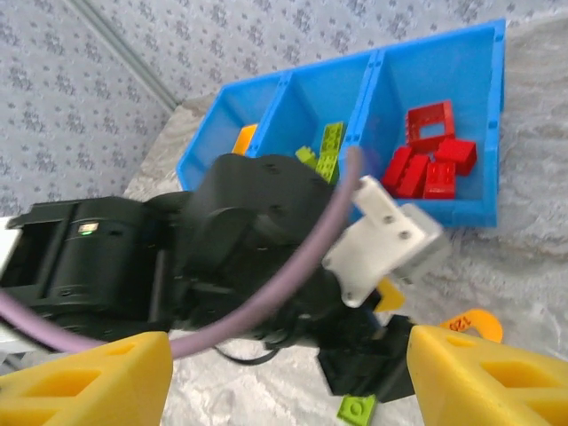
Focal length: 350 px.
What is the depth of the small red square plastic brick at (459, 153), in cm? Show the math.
Physical size ≈ 4.6 cm
Opposite edges: (442, 142), (474, 163)
Apparent size = √((474 - 442)² + (163 - 142)²) = 38 px
Distance from the camera = focal length · physical size / apparent size = 350 · 4.6 / 38 = 42.4 cm
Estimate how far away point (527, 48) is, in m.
0.508
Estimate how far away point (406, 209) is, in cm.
23.3
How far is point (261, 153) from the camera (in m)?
0.500
